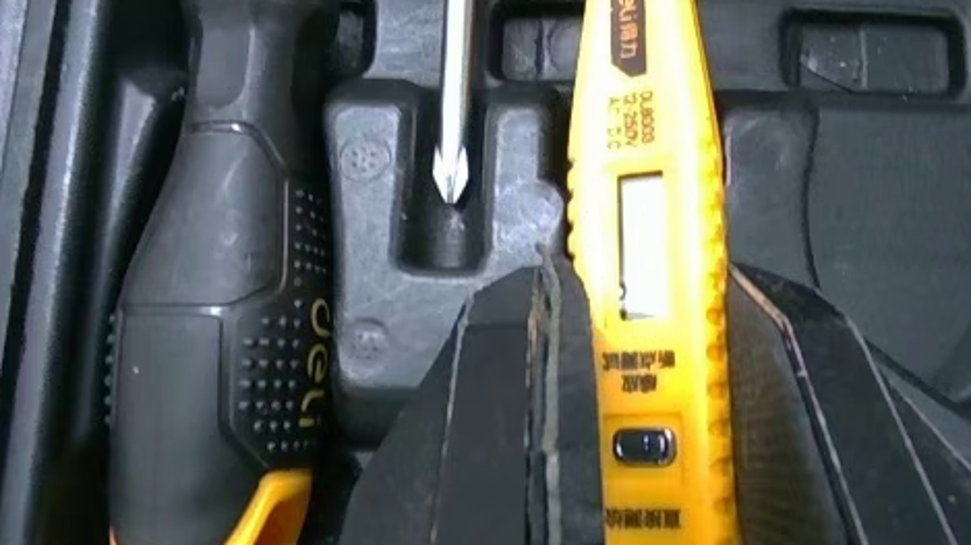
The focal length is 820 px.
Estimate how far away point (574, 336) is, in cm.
7.3
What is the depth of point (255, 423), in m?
0.094
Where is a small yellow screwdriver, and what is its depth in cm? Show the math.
Location: (646, 247)
Opposite edges: (570, 217), (721, 209)
Apparent span = √((721 − 570)² + (217 − 209)²) = 151 px
Actual span ≈ 1.8 cm
Depth = focal length × actual span / apparent span = 820 × 1.8 / 151 = 9.8 cm
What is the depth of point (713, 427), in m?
0.088
